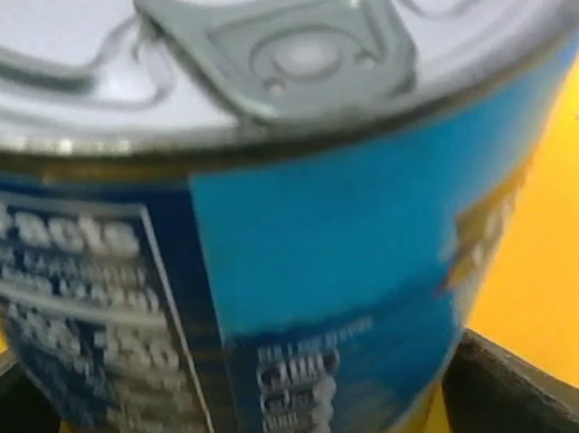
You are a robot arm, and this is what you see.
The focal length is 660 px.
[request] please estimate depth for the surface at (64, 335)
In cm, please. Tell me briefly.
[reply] Close to 6.7 centimeters.
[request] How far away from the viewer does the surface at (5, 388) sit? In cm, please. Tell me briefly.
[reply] Depth: 11.0 centimeters.
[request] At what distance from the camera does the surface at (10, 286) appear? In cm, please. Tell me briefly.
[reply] Maybe 6.2 centimeters.
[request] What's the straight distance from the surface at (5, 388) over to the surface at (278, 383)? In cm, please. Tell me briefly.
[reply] Around 6.1 centimeters, point to point.
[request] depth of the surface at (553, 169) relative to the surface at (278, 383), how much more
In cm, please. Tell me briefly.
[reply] 11.3 centimeters.
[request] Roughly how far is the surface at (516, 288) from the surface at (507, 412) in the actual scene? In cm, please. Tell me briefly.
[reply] Estimated: 6.0 centimeters.
